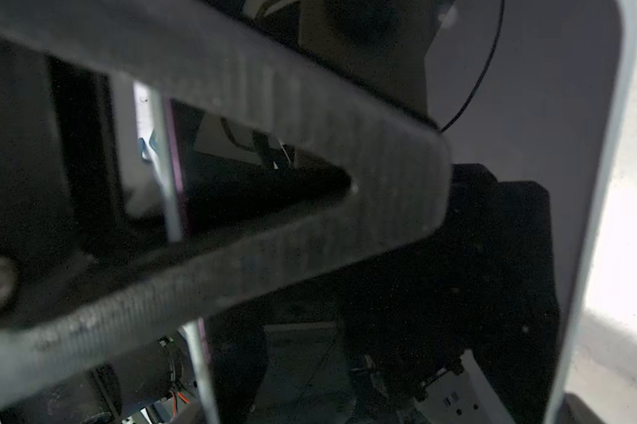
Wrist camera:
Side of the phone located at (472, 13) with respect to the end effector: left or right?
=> Right.
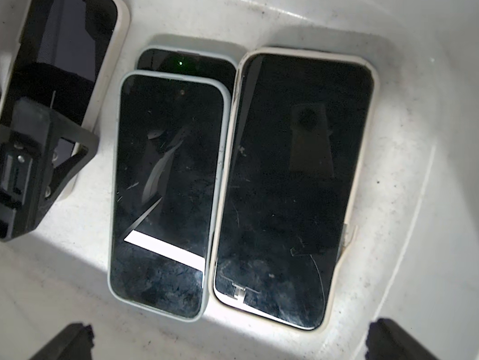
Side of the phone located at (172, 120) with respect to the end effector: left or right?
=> Left.
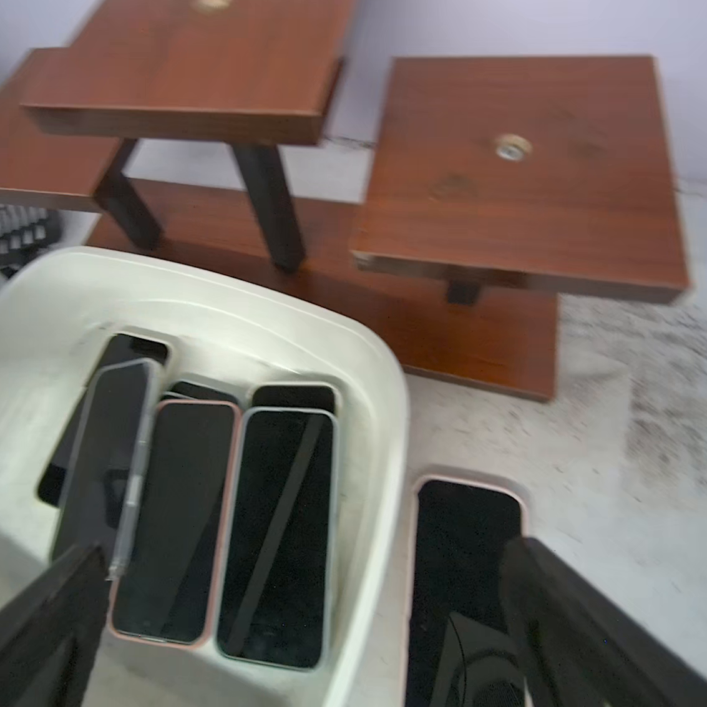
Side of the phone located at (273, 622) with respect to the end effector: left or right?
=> Left.
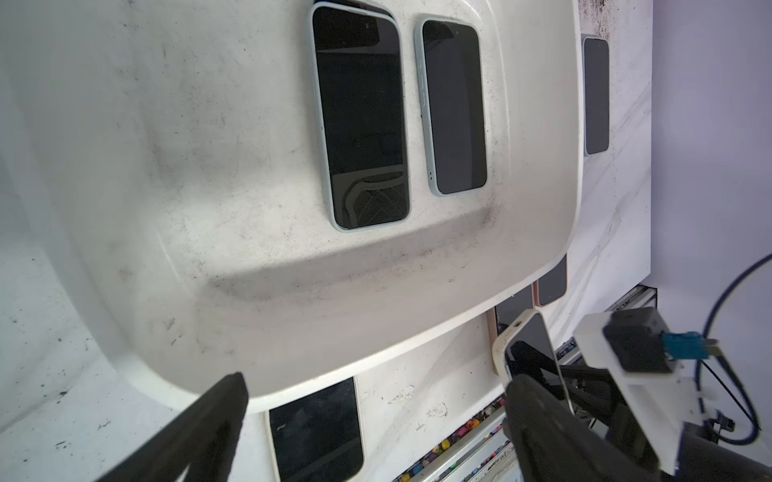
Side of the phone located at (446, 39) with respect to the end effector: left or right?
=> Right.
